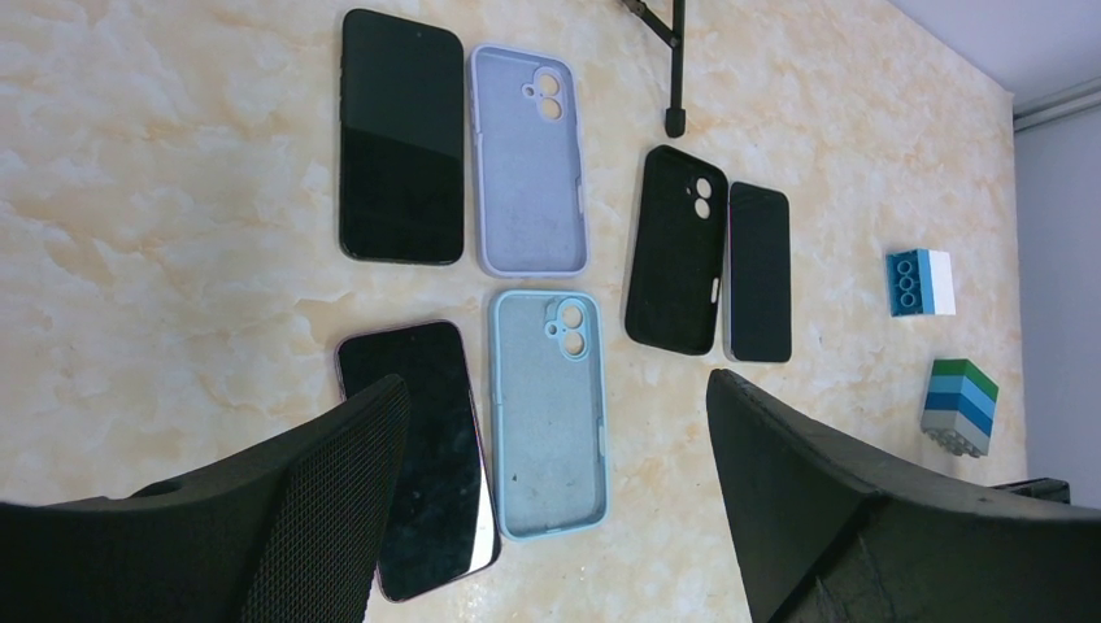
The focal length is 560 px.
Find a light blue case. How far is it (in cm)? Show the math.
Position in the image: (552, 487)
Opposite edges: (542, 291), (554, 532)
Size in the image = √((554 − 542)² + (532 − 291)²) = 241 px
True size ≈ 15.2 cm
Distance = focal length × true size ÷ size in the image = 560 × 15.2 ÷ 241 = 35.3 cm
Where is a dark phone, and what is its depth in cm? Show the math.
Position in the image: (442, 541)
Opposite edges: (395, 330), (444, 584)
Size in the image = √((444 − 395)² + (584 − 330)²) = 259 px
True size ≈ 14.4 cm
Distance = focal length × true size ÷ size in the image = 560 × 14.4 ÷ 259 = 31.1 cm
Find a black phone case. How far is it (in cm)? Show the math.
Position in the image: (678, 239)
Opposite edges: (666, 350), (691, 155)
Size in the image = √((691 − 666)² + (350 − 155)²) = 197 px
True size ≈ 15.5 cm
Distance = focal length × true size ÷ size in the image = 560 × 15.5 ÷ 197 = 44.1 cm
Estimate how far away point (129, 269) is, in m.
0.263
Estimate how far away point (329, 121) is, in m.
0.315
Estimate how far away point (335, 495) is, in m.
0.098
